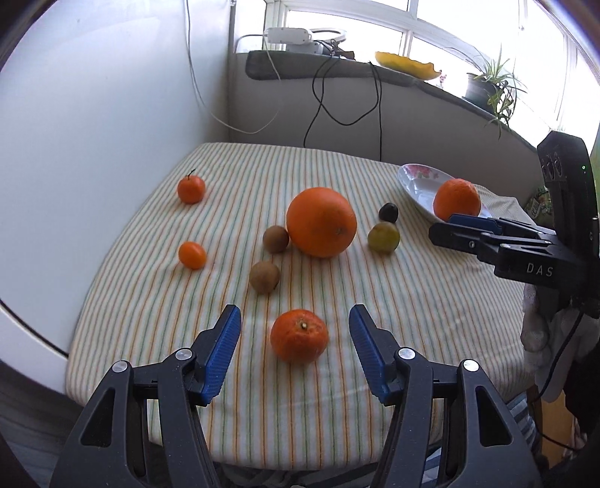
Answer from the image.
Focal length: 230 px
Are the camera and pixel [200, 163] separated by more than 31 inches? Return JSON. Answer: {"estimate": false}
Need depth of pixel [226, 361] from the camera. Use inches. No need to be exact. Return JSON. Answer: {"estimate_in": 4}
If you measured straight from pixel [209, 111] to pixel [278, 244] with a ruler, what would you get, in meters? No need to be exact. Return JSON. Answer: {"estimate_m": 0.39}
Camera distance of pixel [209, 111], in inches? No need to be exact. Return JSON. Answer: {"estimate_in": 16}
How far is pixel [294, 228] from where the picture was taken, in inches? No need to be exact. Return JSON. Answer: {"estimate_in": 8}
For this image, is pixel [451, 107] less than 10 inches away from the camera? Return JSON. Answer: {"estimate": false}
